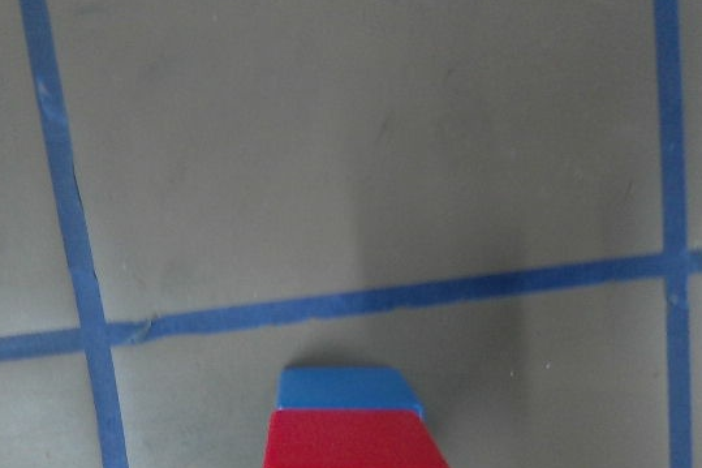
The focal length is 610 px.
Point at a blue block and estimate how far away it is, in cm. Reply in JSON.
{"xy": [306, 387], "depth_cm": 21.8}
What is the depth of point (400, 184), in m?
0.236
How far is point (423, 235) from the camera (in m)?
0.239
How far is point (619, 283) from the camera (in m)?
0.246
